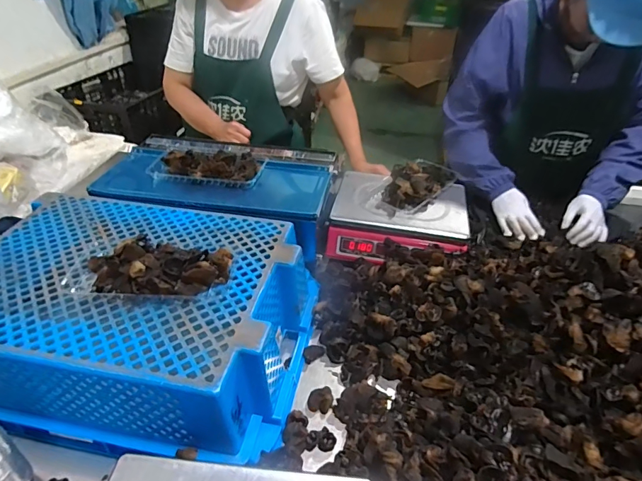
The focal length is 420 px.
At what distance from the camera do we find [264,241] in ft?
2.38

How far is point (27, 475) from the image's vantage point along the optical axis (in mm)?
543

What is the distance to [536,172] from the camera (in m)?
1.08

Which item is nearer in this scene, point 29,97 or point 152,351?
point 152,351

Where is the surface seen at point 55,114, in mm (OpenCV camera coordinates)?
(-913, -432, 1439)

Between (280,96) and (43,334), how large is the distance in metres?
0.89

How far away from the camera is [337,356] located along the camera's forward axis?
723 millimetres

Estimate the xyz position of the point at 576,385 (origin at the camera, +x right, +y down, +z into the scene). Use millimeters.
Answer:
(364, 206, 595)

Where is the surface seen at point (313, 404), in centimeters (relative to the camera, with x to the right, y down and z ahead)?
(-1.2, 25.8, 65.5)

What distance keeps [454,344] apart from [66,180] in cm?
114.9

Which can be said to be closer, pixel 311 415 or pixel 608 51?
pixel 311 415

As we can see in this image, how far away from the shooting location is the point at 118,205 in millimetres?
811

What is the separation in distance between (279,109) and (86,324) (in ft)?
2.74

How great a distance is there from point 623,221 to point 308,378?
3.111 ft

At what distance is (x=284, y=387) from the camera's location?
0.65 meters

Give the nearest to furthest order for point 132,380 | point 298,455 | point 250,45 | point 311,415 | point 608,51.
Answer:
point 132,380, point 298,455, point 311,415, point 608,51, point 250,45

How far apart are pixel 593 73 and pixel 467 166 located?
0.33 m

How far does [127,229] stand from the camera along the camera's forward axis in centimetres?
75.1

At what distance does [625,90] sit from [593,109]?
0.234ft

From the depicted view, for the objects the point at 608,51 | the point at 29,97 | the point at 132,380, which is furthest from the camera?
the point at 29,97

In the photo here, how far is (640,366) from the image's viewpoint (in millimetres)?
590

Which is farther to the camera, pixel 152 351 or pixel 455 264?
pixel 455 264

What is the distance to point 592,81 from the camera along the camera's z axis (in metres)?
0.96
